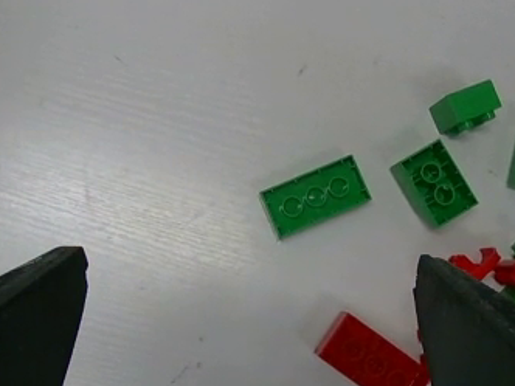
**Question:** If you ran np.flipud on the photo, which side would the red brick at (371, 363) appear on, right or left?
**Answer:** right

**Question:** Nudging the red brick at (371, 363) sideways with fingers on its left side in the camera's view: away from the gripper or toward the gripper?
**Answer:** away from the gripper

**Question:** If a horizontal line swept up the image from its bottom edge, which would it touch first, the red brick at (371, 363) or the green flat brick at (314, 196)?
**Answer:** the red brick

